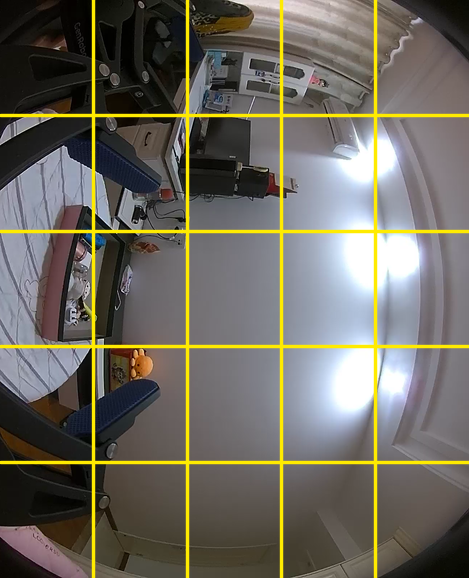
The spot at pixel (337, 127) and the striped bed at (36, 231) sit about 2.46 m from each other.
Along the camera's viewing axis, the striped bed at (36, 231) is 0.29 m out.
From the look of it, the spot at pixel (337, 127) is 1.58 m from the camera.
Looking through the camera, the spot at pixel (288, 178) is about 1.38 m away.
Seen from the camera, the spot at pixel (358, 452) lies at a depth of 1.42 m.
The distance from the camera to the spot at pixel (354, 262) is 1.59 m.
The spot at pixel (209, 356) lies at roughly 1.48 m from the camera.
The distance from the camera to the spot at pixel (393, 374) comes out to 1.35 m.
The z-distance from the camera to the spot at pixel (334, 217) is 1.62 m.
